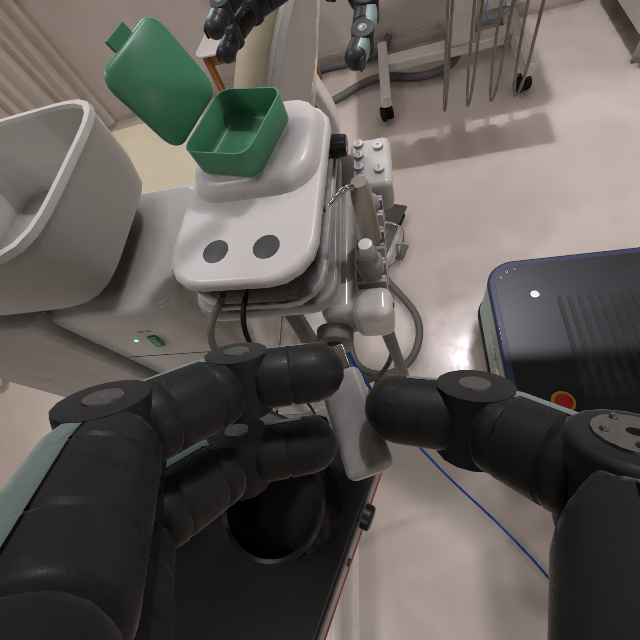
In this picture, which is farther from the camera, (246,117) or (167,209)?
(167,209)

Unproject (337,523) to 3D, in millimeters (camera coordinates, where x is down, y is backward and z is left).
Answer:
(111, -195, -9)

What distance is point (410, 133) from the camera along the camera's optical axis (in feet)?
5.299

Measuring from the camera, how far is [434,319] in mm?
1208

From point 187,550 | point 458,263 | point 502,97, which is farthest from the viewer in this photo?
point 502,97

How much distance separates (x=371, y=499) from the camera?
0.221 m

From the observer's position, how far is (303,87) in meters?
0.669

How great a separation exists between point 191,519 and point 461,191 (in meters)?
1.537

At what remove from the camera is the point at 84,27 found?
1876mm

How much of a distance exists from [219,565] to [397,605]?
950 millimetres

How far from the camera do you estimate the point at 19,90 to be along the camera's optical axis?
5.682 ft

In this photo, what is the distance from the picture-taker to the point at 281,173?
363mm

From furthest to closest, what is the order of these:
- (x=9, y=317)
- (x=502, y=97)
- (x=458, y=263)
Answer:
1. (x=502, y=97)
2. (x=458, y=263)
3. (x=9, y=317)

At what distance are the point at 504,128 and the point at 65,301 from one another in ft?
5.538

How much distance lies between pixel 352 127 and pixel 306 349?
187.2 cm

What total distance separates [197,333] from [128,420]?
1.673 ft

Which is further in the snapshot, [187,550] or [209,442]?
[187,550]

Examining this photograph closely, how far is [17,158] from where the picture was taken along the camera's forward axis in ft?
1.831

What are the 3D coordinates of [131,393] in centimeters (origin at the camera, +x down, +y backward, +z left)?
(1.9, -9.3, 4.9)

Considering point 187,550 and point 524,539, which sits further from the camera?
point 524,539

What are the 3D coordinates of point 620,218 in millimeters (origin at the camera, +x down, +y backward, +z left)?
(-338, -1195, -1001)

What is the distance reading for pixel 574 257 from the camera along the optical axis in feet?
2.990

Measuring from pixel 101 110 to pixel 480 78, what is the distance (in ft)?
7.092
